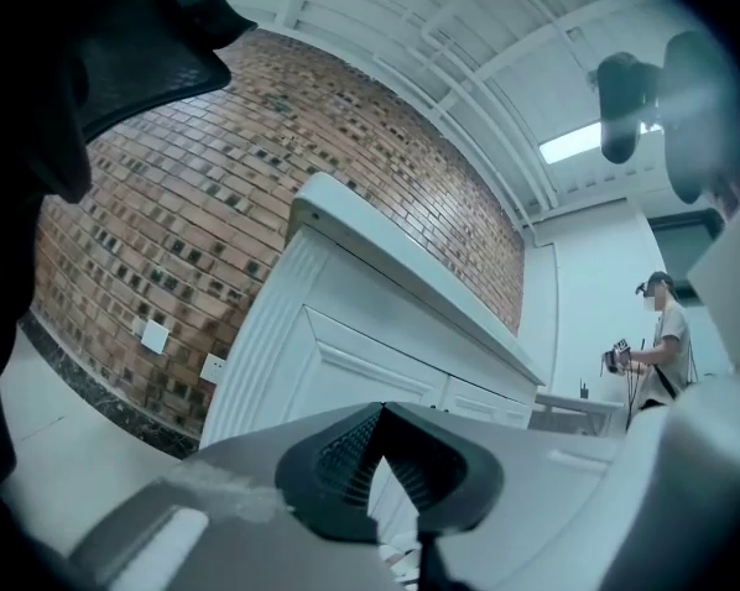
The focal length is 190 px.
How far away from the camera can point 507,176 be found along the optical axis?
61.45 inches

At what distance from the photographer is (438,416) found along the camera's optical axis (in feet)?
0.263

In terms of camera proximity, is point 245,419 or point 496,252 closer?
point 245,419

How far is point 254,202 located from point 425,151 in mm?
1145

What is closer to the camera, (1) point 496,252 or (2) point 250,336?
(2) point 250,336

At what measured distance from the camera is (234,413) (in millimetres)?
159

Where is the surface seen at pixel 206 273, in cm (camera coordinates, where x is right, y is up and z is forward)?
(-53.4, 7.7, 50.2)

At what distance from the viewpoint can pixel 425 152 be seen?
3.582 feet

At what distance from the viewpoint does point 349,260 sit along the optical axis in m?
0.247

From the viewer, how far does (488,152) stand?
56.09 inches

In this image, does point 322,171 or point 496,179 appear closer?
point 322,171

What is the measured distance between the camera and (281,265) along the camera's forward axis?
20.7cm

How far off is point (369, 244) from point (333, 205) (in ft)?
0.197

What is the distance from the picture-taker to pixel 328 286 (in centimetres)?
23.0

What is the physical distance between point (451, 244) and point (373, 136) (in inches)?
30.91

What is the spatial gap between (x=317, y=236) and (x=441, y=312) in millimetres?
233

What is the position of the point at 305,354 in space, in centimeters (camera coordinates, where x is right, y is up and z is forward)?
(-7.7, -6.8, 20.7)
